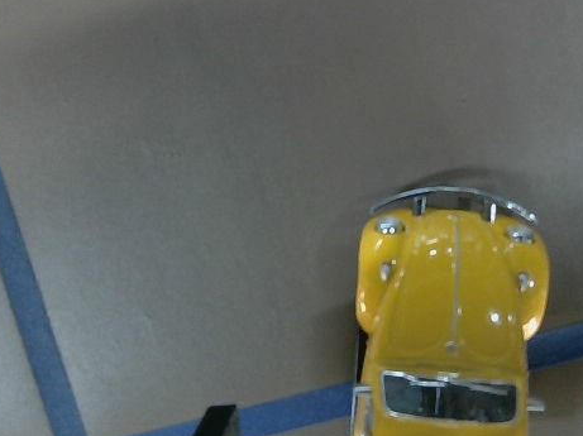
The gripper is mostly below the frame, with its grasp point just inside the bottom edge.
Operator: Aligning with the yellow beetle car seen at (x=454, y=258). Lateral correction? Vertical correction? I need it in metres. Tell me briefly.
Robot: Adjust 0.008 m right and 0.047 m up.
